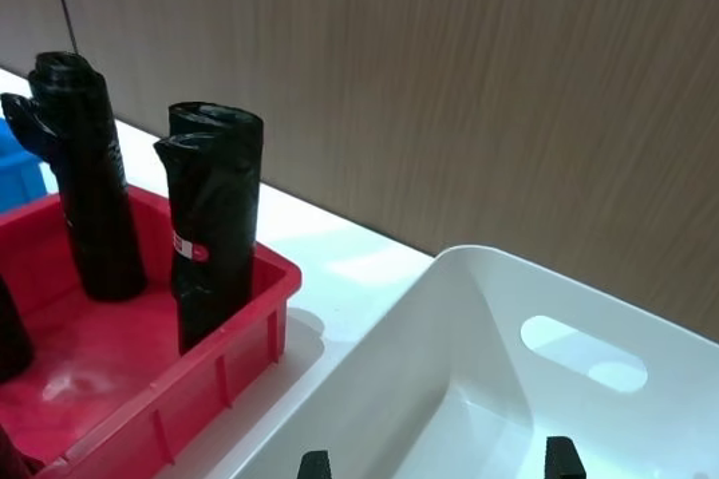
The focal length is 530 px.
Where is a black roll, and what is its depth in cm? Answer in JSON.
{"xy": [67, 126], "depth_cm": 29.1}
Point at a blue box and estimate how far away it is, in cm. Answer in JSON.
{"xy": [22, 183], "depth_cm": 37.9}
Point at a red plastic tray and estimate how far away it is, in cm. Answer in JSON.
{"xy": [109, 434], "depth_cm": 23.0}
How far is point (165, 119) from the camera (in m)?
0.55
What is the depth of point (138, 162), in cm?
52.3
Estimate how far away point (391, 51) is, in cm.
40.2
